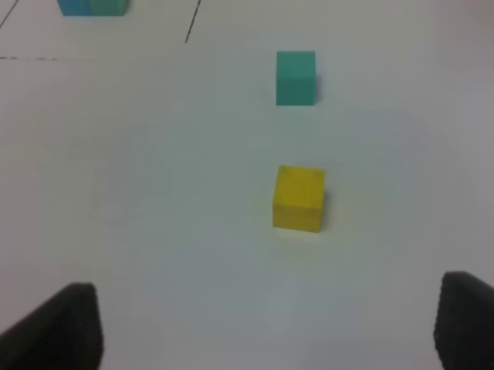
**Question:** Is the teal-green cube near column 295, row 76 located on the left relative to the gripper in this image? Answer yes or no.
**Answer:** no

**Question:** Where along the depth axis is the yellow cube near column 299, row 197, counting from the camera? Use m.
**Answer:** Close to 0.370 meters.

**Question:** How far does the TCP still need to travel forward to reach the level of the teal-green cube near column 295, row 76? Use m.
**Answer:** Something like 0.367 meters.

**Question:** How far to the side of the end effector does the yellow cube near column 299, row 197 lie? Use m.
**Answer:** It comes to 0.039 meters to the right.

